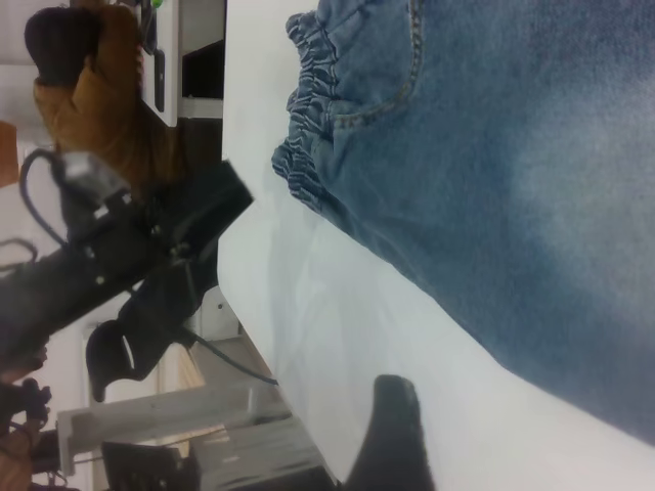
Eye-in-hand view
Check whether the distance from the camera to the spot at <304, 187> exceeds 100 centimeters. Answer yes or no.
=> No
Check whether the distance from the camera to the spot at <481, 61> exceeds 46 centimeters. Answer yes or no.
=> No
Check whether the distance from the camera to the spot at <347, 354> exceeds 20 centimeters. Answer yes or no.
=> Yes
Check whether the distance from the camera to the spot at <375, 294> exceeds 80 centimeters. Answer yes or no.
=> No
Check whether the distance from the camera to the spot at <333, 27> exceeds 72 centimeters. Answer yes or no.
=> No
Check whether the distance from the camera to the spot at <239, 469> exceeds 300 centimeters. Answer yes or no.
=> No
